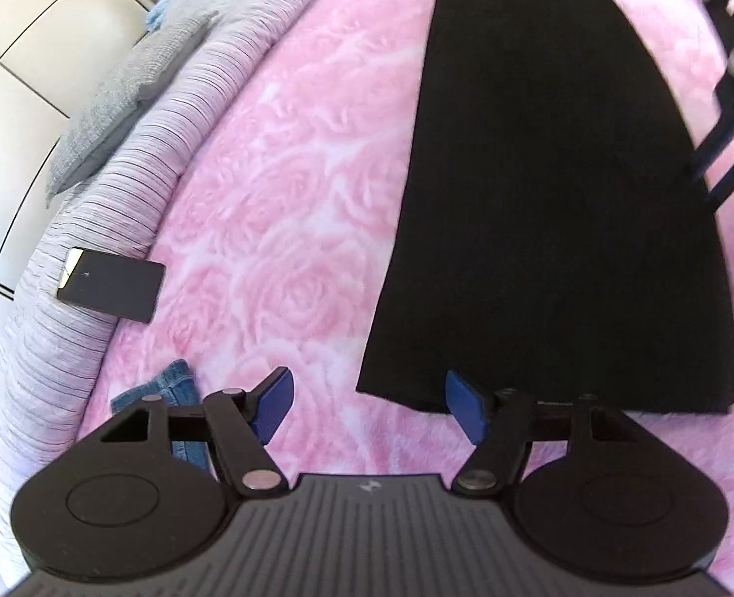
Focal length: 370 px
Q: what is distance of the spot at (675, 274) to the camera
A: Estimated at 5.2 inches.
Q: Which one is more distant from the lens: the pink rose-patterned blanket near (288, 267) or the spot at (634, 323)?
A: My answer is the pink rose-patterned blanket near (288, 267).
Q: How far does the pink rose-patterned blanket near (288, 267) sit from the black garment near (550, 208)?
A: Approximately 7.6 inches.
Q: From this vantage point, how far off is the black garment near (550, 208)?
A: 7.1 inches.
Q: What depth does the camera see the spot at (678, 258) at?
A: 5.3 inches.
